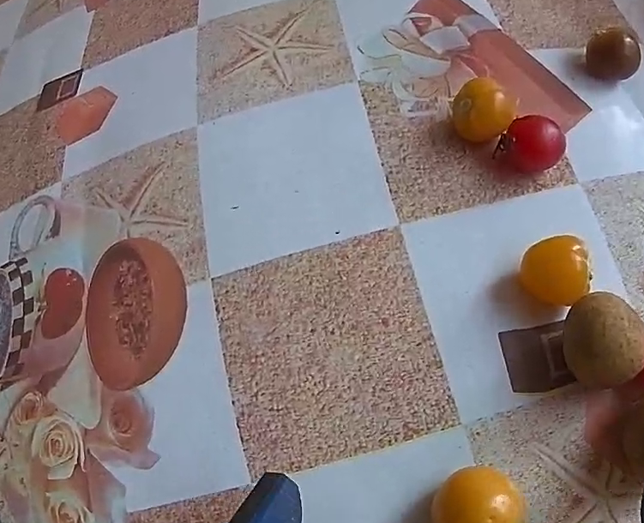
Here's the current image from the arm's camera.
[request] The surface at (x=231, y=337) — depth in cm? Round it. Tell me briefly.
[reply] About 16 cm from the camera.
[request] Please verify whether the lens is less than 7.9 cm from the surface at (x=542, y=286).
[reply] No.
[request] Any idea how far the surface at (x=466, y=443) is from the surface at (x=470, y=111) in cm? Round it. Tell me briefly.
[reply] Roughly 10 cm in a straight line.
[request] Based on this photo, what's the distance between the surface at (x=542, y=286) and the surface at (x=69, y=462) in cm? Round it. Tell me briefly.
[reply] Around 16 cm, point to point.
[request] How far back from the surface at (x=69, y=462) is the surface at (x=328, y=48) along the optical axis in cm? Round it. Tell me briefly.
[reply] I'd say 5 cm.
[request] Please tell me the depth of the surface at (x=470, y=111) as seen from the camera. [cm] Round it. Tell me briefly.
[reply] Roughly 16 cm.
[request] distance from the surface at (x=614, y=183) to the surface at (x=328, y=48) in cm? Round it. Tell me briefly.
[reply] The distance is about 13 cm.
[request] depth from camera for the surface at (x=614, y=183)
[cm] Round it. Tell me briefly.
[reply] Somewhere near 16 cm.
